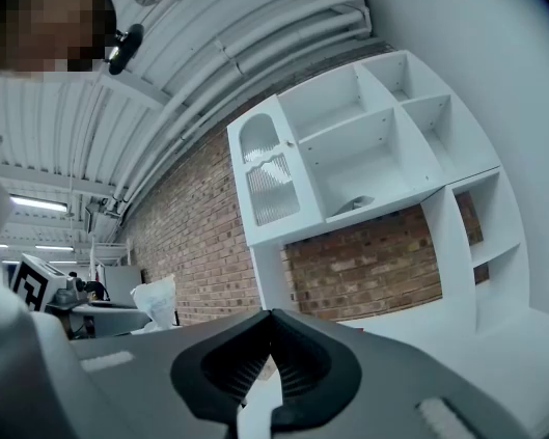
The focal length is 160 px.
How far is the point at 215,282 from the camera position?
1073 mm

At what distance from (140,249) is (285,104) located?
2.595 metres

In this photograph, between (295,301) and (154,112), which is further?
(154,112)

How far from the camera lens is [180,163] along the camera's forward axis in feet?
5.191

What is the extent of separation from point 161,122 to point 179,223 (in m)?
0.959

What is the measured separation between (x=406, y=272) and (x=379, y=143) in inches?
23.90

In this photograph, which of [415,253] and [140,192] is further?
[140,192]

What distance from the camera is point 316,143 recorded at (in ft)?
1.909

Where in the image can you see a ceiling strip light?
[40,206]

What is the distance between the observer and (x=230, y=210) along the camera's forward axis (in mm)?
1092

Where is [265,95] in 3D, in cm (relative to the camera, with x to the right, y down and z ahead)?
(-7.3, -102.8, 112.7)

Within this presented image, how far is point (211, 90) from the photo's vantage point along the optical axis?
101.8 cm

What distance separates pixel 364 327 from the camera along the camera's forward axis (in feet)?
1.744

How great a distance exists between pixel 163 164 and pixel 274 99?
1.770 m

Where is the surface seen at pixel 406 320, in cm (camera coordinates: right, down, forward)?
(54.7, 40.2, 45.4)

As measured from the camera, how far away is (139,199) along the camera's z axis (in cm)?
215.3

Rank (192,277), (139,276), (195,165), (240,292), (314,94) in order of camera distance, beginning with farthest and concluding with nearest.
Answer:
1. (139,276)
2. (195,165)
3. (192,277)
4. (240,292)
5. (314,94)

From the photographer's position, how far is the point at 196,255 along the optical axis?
1208 millimetres
